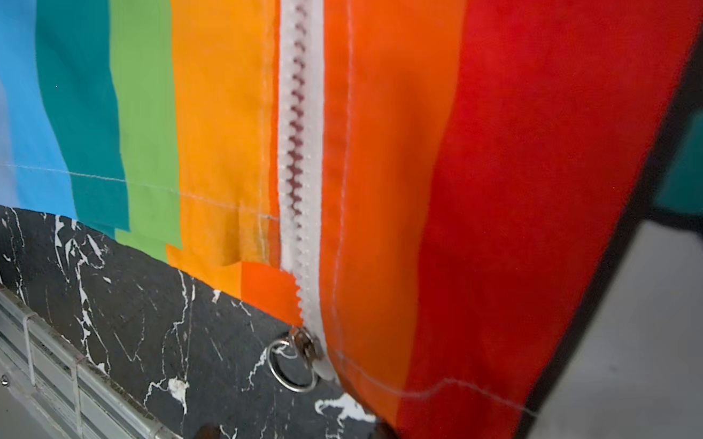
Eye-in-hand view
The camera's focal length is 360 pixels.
From the viewpoint of this photo, the spot at pixel (516, 13) is 73mm away.
The image puts the spot at pixel (662, 430) at a depth of 81mm.
A straight line from the spot at pixel (473, 264) to the spot at pixel (621, 165) would be 31mm long.
The direct distance between the spot at pixel (141, 341) and the spot at pixel (516, 13) works out to 187mm.
Between the spot at pixel (73, 426) and the spot at pixel (621, 165), the more distant from the lens is the spot at pixel (73, 426).
The depth at the spot at pixel (473, 264) is 88mm.
